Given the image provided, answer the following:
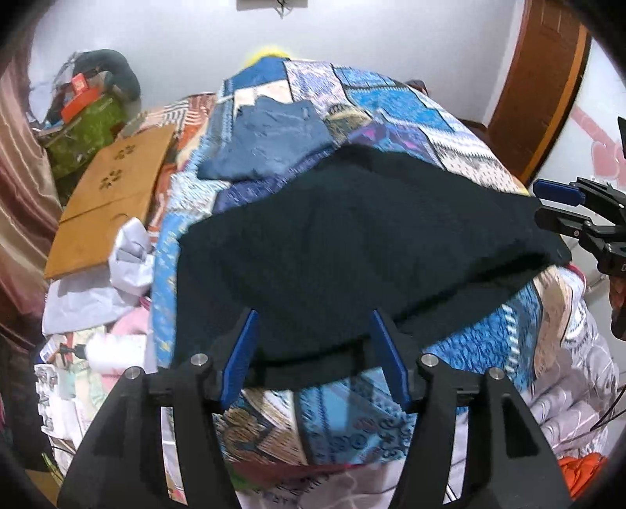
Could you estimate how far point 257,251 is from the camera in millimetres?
217

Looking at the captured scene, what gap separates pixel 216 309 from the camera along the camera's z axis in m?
0.198

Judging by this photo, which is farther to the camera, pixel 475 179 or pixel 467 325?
pixel 475 179

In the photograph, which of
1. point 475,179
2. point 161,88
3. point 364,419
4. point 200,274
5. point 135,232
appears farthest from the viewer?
point 161,88

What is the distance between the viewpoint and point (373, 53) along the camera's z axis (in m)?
1.183

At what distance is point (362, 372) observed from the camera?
5.79 inches

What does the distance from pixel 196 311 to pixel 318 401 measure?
0.134 metres

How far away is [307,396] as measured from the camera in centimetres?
14.7

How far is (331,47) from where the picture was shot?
1.117 m

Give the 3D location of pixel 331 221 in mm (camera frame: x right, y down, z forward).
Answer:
(15, -27, 206)

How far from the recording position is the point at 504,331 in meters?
0.150

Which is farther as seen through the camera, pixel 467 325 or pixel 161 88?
pixel 161 88

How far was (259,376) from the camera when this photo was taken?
0.521ft

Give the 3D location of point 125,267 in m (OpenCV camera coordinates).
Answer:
(-0.306, 0.024, 0.301)

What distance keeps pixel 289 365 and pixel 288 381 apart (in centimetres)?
1.2

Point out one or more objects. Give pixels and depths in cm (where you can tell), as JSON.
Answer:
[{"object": "patchwork quilt", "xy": [411, 114], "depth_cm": 51.8}, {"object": "wooden lap tray", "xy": [114, 195], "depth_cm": 40.2}, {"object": "black pants", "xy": [352, 243], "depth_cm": 19.2}, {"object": "wooden door", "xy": [544, 86]}]

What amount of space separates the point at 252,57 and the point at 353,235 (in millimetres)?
1526

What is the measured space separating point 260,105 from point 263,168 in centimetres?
25.7
